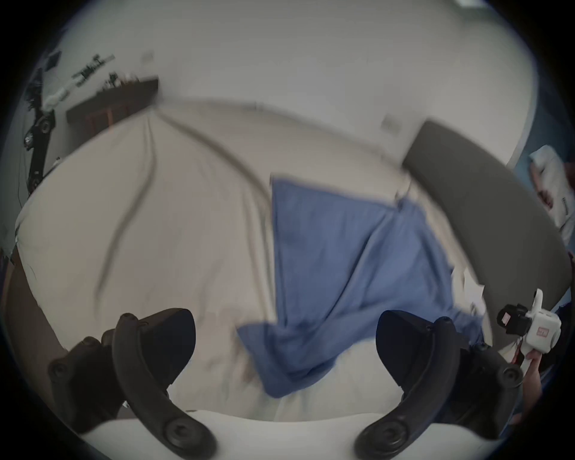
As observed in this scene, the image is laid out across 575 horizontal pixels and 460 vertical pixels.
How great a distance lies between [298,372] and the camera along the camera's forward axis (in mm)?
180

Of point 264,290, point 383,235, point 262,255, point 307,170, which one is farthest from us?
point 307,170

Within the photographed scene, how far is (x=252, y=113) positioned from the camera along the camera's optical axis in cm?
85.9

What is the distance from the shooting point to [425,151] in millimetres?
923

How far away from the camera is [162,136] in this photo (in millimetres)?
455

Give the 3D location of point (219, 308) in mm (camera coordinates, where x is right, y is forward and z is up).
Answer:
(-92, 203, -106)

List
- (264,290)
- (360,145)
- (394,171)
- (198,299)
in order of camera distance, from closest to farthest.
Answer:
(198,299) < (264,290) < (394,171) < (360,145)

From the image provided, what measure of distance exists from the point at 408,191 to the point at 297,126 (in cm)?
72.5

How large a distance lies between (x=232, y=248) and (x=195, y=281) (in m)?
0.08

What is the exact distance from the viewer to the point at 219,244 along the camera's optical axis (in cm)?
26.5

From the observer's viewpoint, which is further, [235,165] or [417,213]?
[417,213]

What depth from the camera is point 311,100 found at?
3.310 feet

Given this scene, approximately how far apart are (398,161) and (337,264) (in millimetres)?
1465

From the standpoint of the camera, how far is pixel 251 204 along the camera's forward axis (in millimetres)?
342

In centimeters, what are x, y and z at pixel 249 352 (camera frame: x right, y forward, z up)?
(-4.9, 18.0, -15.7)

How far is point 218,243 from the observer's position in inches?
10.42

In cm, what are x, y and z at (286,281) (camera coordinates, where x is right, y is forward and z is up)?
(-0.1, 25.9, -8.0)

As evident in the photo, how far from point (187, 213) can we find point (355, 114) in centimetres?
133.6

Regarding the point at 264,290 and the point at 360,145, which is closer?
the point at 264,290

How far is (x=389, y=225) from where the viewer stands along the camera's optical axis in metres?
0.45

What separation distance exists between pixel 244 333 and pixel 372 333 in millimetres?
211

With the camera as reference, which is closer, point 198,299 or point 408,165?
point 198,299

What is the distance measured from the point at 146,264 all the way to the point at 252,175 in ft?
1.02
